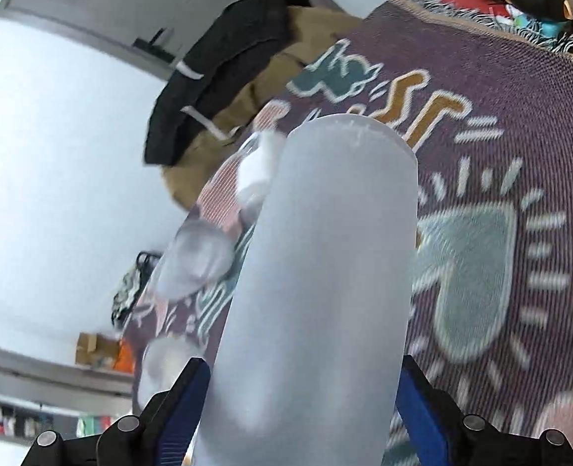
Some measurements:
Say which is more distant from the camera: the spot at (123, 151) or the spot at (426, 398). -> spot at (123, 151)
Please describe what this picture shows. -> A tall, frosted, cup-like object stands close to the camera between dark gripper parts, with a dark purple patterned cloth and several smaller whitish items behind it.
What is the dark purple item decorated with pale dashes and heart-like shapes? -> It is a patterned cloth.
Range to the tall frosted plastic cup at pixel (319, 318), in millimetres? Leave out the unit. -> 97
